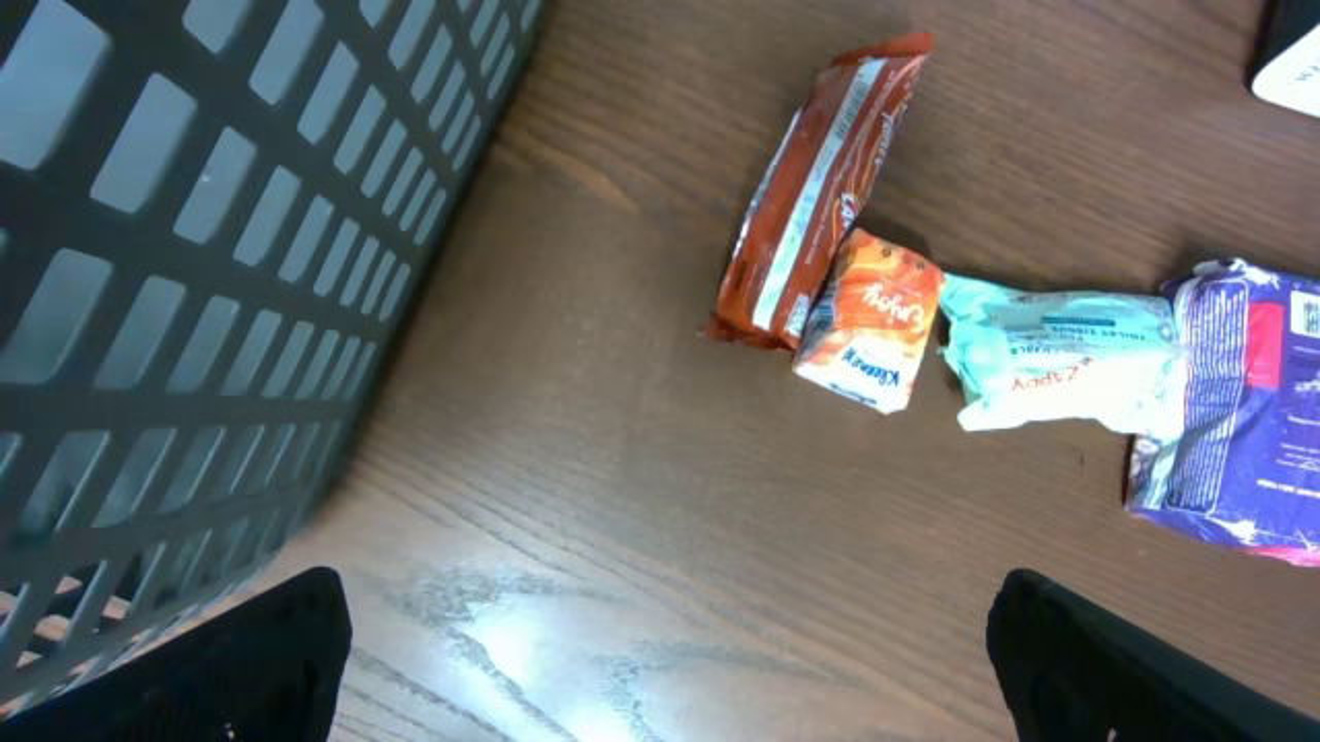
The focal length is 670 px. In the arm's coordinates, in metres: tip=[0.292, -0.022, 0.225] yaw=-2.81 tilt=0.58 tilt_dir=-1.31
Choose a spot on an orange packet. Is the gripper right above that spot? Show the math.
Orange packet: pixel (873, 316)
Where the gripper would land: (638, 497)
Error right in the image ≈ 0.106 m
Error up in the image ≈ 0.085 m
Image right, in the arm's axes = (cos(yaw), sin(yaw)) = (cos(-2.81), sin(-2.81)) = (-0.946, -0.326)
Image up, in the arm's axes = (-sin(yaw), cos(yaw)) = (0.326, -0.946)
Move = error right * image right + error up * image up = 0.106 * (-0.946, -0.326) + 0.085 * (0.326, -0.946) = (-0.073, -0.115) m
Target = tip + move = (0.292, -0.022) + (-0.073, -0.115) = (0.219, -0.137) m
Length of the move = sqrt((-0.073)^2 + (-0.115)^2) = 0.136 m
Lined up (within 0.02 m)? 0.136 >= 0.02, so no
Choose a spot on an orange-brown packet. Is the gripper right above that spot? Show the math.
Orange-brown packet: pixel (813, 192)
Where the gripper would land: (638, 497)
Error right in the image ≈ 0.079 m
Error up in the image ≈ 0.143 m
Image right, in the arm's axes = (cos(yaw), sin(yaw)) = (cos(-2.81), sin(-2.81)) = (-0.946, -0.326)
Image up, in the arm's axes = (-sin(yaw), cos(yaw)) = (0.326, -0.946)
Move = error right * image right + error up * image up = 0.079 * (-0.946, -0.326) + 0.143 * (0.326, -0.946) = (-0.028, -0.161) m
Target = tip + move = (0.292, -0.022) + (-0.028, -0.161) = (0.264, -0.183) m
Length of the move = sqrt((-0.028)^2 + (-0.161)^2) = 0.163 m
Lined up (within 0.02 m)? 0.163 >= 0.02, so no
